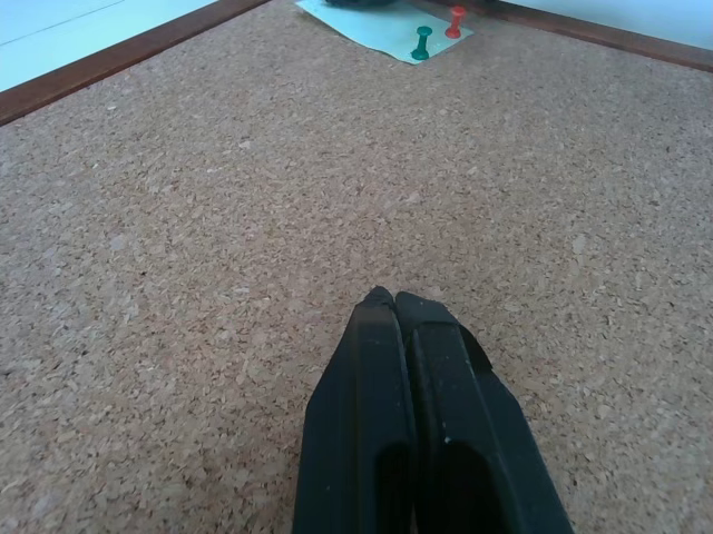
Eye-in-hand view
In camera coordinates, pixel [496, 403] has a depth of 2.7 inches.
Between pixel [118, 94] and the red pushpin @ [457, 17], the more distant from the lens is the red pushpin @ [457, 17].
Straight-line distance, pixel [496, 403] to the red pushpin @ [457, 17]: 7.5 inches.
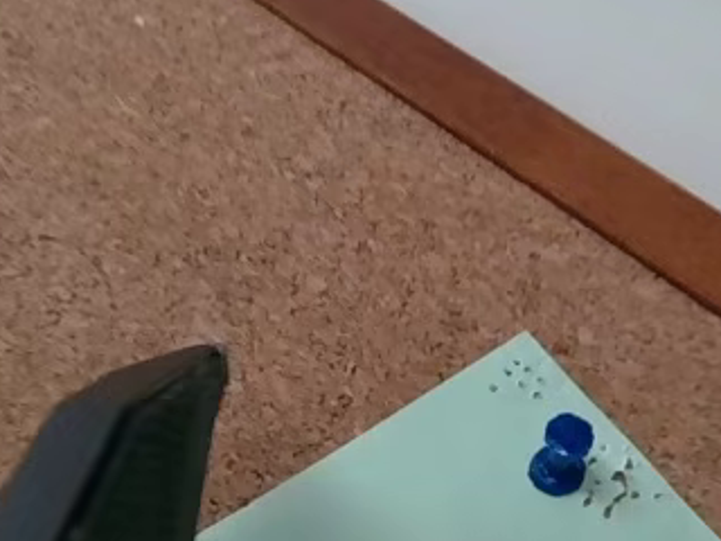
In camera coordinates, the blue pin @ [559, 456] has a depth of 4.5 inches.
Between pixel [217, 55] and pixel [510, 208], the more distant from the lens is pixel [217, 55].
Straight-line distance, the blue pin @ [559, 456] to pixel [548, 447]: 0.1 inches.
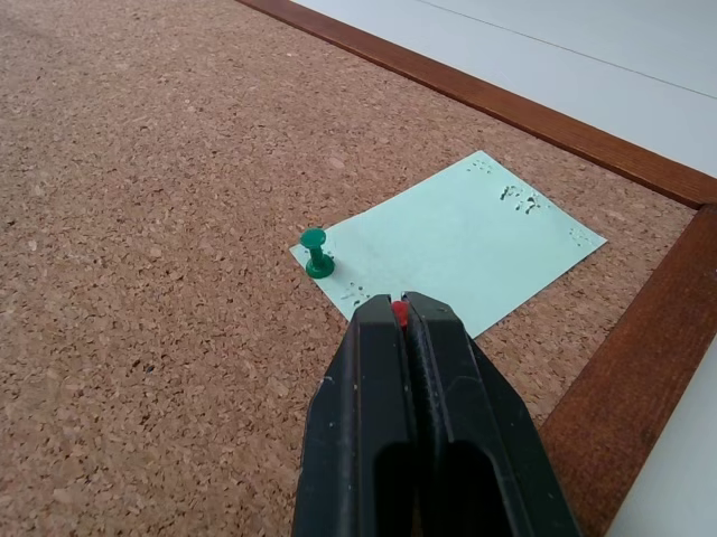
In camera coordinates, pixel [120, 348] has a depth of 4.0 inches.
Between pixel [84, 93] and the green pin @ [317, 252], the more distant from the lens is pixel [84, 93].
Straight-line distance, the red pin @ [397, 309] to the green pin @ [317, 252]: 1.2 inches.
